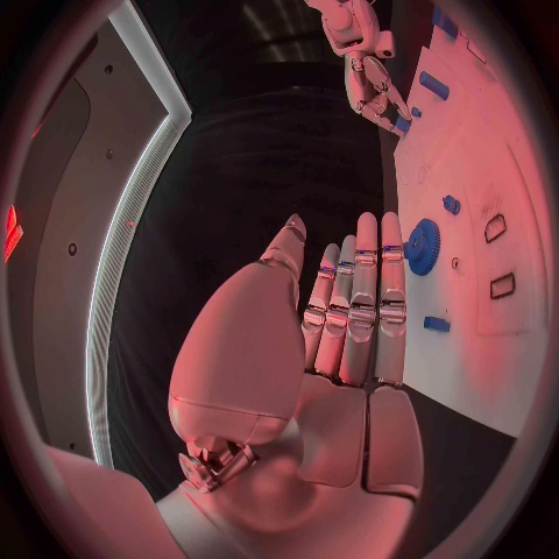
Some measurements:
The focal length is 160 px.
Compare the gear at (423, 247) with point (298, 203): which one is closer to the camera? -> gear at (423, 247)
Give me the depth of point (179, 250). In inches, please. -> 27.5
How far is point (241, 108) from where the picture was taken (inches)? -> 33.0
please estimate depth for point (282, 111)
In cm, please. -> 75.3
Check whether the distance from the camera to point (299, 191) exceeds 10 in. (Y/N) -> Y
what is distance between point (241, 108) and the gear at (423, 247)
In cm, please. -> 125.0
